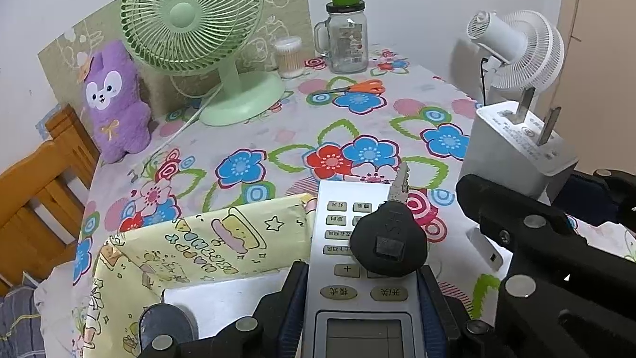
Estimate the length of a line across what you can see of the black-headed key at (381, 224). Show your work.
Actual span ≈ 2.5 cm
Opposite edges: (352, 233), (413, 216)
Span in pixels = √((413 − 352)² + (233 − 216)²) = 63 px
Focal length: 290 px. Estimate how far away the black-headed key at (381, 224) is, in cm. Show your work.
Depth = focal length × actual span / span in pixels = 290 × 2.5 / 63 = 11.5 cm
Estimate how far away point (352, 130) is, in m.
0.404
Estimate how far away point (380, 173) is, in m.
0.344
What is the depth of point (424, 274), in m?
0.105
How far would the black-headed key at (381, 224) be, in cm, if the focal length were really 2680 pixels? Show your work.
Depth = focal length × actual span / span in pixels = 2680 × 2.5 / 63 = 106.3 cm
